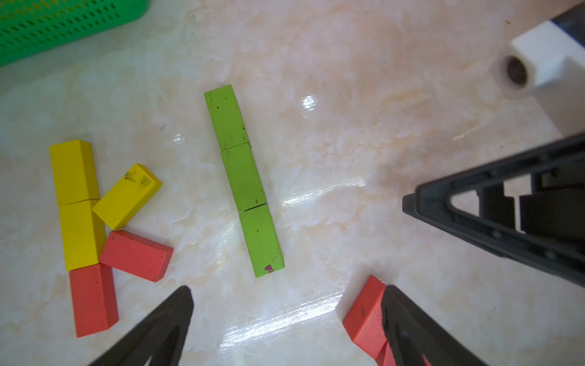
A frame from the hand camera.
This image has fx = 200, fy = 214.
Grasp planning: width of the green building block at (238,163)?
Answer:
Maybe 0.030 m.
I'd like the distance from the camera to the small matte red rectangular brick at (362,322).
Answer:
Its depth is about 0.200 m.
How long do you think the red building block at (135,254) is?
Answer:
My estimate is 0.064 m.
